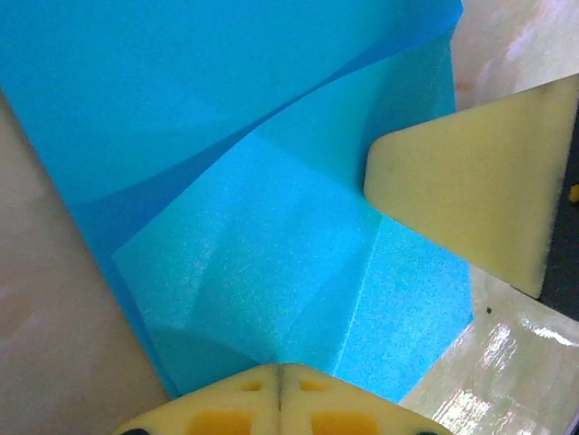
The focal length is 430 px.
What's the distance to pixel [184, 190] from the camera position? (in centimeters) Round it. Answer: 7
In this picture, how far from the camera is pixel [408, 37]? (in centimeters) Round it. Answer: 10
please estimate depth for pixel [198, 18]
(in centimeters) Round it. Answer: 7
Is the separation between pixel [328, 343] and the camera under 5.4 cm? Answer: Nope.
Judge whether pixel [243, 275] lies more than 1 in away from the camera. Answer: Yep.
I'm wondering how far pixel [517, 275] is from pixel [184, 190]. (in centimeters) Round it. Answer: 6
